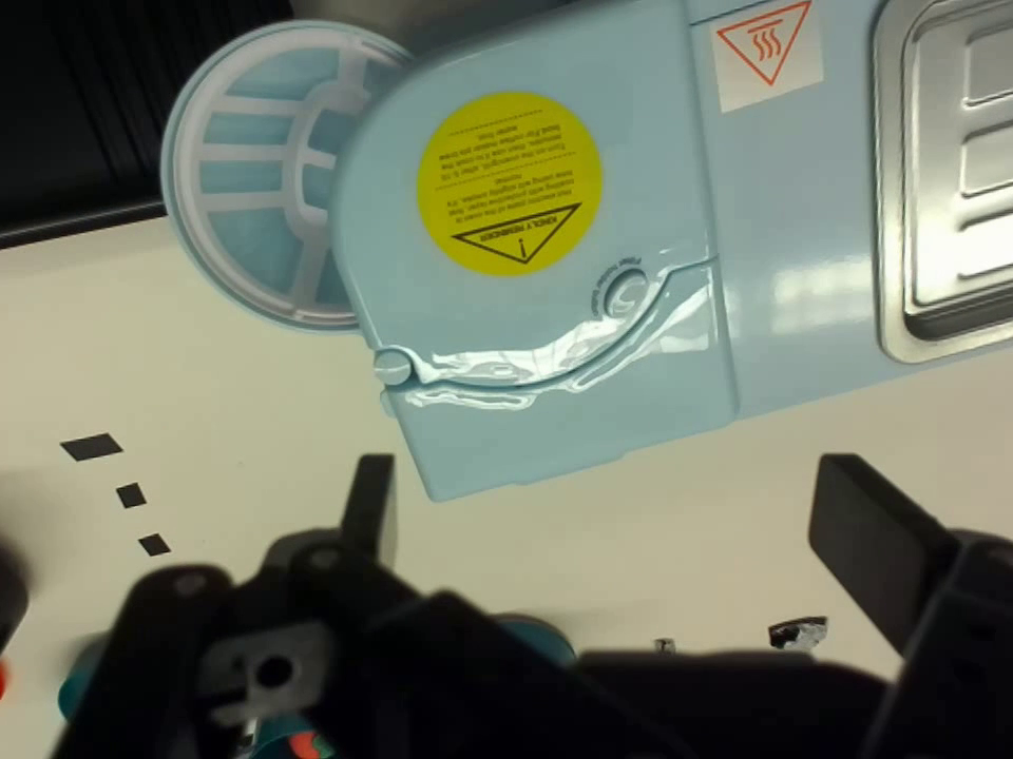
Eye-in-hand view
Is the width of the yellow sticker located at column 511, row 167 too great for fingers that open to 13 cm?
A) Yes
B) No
B

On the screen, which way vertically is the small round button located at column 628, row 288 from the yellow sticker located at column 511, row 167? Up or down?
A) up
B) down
B

